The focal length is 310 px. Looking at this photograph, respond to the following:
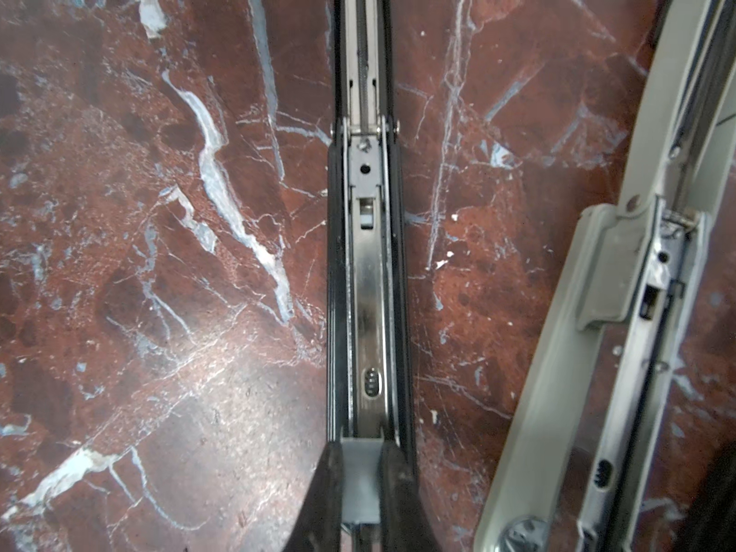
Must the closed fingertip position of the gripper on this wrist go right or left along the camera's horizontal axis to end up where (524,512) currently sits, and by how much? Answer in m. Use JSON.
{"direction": "right", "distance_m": 0.064}

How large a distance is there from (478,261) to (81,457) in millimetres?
191

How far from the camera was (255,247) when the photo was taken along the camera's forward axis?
0.456ft

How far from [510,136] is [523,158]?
1.1 cm

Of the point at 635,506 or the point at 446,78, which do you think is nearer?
the point at 635,506

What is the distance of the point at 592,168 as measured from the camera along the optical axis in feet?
0.465

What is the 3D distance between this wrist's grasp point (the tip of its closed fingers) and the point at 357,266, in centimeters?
5.6

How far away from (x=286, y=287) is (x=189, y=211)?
5.6 centimetres

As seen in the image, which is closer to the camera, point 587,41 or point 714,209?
point 714,209

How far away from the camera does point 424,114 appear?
144 millimetres

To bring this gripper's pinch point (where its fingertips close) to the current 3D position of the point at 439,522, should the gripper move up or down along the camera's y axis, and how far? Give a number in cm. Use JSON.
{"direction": "down", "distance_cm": 4.4}

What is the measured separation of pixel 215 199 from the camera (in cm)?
14.1

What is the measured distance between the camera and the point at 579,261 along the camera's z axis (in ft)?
0.428

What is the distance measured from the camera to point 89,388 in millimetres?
133

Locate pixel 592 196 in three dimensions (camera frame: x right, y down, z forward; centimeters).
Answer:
(9.8, -3.3, 14.1)

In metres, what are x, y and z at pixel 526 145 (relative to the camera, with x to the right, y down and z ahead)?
(0.071, -0.055, 0.143)

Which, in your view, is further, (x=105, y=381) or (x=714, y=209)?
(x=105, y=381)

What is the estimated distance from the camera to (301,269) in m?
0.138

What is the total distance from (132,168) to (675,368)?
0.829 feet

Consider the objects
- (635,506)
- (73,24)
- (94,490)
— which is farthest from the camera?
(73,24)

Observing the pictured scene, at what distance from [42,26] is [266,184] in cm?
13.9

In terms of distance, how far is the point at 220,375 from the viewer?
0.134 metres

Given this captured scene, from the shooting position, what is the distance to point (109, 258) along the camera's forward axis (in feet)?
0.456

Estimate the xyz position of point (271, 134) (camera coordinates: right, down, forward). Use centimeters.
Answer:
(-4.5, -6.2, 14.4)

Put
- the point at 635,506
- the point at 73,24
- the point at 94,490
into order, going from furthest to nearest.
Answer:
the point at 73,24
the point at 94,490
the point at 635,506

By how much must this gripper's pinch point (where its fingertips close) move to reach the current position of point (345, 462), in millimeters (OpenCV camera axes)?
(-2, -1, -6)

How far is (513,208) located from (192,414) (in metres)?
0.164
